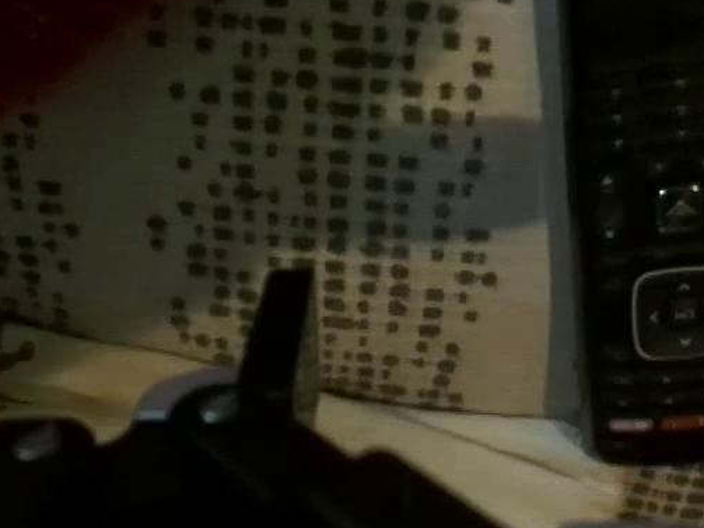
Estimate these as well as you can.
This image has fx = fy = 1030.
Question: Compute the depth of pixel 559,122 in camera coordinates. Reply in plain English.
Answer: Somewhere near 26.7 cm.

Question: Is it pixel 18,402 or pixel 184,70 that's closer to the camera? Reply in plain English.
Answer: Pixel 184,70 is closer.

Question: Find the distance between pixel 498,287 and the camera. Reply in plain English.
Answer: 29.0 cm.

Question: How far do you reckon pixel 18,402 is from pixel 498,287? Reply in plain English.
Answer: About 15.0 cm, straight-line.

